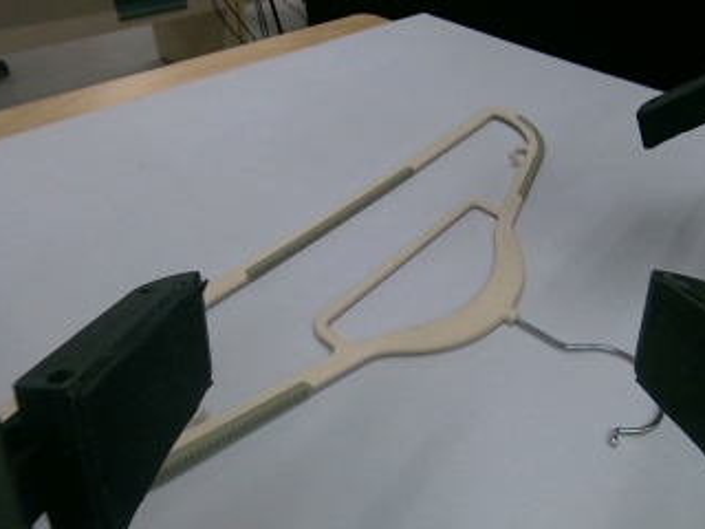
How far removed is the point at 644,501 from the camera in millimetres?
180

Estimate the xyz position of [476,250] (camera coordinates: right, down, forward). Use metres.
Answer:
(0.075, -0.009, 0.285)

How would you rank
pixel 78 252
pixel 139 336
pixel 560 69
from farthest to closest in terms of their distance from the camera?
pixel 560 69
pixel 78 252
pixel 139 336

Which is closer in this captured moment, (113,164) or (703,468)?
(703,468)

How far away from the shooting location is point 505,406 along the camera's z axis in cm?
20.9

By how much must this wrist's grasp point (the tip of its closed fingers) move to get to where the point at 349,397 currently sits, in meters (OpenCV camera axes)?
(-0.016, 0.052, 0.097)

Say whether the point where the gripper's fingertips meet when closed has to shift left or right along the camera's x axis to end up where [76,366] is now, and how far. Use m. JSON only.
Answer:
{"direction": "left", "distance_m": 0.051}

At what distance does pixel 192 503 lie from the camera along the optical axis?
17.6 centimetres

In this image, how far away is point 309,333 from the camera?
0.235 m

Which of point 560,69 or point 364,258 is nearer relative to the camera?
point 364,258

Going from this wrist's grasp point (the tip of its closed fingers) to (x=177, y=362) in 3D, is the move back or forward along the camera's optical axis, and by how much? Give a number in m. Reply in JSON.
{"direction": "back", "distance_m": 0.029}

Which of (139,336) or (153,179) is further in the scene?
(153,179)

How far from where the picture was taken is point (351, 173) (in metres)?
0.340

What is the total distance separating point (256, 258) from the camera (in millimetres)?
269

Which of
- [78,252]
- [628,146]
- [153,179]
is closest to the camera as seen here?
[78,252]

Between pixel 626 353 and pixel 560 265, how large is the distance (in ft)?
0.216

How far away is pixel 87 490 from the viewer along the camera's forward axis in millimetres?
62

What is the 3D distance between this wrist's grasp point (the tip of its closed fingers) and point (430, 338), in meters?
0.126

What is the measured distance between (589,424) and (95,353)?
20.3 centimetres

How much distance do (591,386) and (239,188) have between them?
0.786 feet

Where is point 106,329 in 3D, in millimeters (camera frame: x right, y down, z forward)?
(-37, 10, 74)

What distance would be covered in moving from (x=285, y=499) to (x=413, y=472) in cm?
5.0

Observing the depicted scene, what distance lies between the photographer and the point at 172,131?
0.372 meters

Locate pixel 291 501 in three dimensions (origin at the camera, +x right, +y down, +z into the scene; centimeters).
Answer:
(-2.2, 8.8, 17.7)

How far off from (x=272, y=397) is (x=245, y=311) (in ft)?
0.181

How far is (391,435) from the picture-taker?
198mm

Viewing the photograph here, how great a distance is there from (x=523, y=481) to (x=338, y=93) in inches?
13.93
